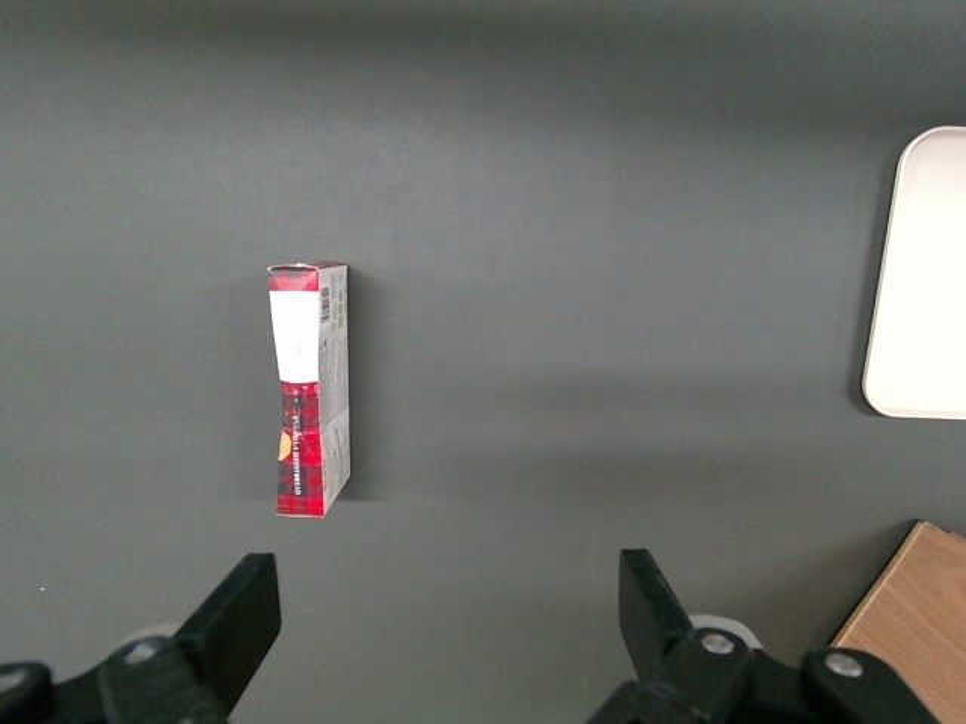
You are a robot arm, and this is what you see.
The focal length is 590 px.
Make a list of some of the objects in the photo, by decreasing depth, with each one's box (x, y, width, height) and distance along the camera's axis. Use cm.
white tray: [863, 127, 103, 292], 54.8 cm
brown wooden block: [832, 522, 134, 202], 54.4 cm
red and white box: [267, 262, 83, 255], 43.4 cm

